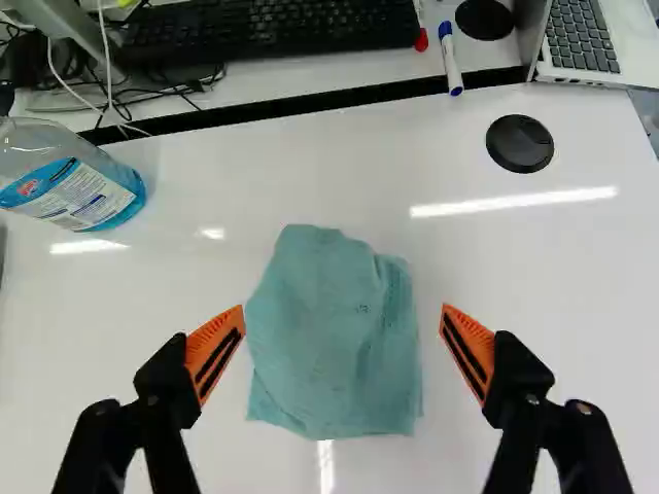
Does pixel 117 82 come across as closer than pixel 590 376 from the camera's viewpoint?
No

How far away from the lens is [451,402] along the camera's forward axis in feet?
0.90

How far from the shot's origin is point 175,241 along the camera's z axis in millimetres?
328

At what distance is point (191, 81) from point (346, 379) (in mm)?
455

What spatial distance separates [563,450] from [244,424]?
293 mm

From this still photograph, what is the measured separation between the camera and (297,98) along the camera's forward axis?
0.36 meters

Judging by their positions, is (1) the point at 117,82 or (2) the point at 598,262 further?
(1) the point at 117,82

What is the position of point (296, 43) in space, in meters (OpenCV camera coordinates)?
(-0.062, -0.307, 0.351)

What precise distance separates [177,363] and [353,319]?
0.17 m

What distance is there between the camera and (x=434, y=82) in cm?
35.7

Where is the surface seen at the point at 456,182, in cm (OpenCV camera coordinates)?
(15.6, -9.8, 32.7)

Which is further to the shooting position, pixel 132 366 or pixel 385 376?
pixel 132 366

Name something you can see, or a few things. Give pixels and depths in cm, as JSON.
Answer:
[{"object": "open laptop", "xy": [585, 40], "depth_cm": 33.9}, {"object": "green towel", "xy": [335, 341], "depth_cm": 25.7}, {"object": "white table", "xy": [577, 298], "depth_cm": 29.0}, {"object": "keyboard", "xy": [268, 28], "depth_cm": 34.8}, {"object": "black round disc", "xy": [520, 142], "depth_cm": 33.1}, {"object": "blue-capped marker", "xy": [451, 57], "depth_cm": 34.4}]

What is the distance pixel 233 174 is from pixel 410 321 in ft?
0.99

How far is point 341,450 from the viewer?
10.58 inches

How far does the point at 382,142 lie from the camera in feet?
1.12

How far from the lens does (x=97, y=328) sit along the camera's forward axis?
309mm

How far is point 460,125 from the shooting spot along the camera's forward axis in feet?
1.12
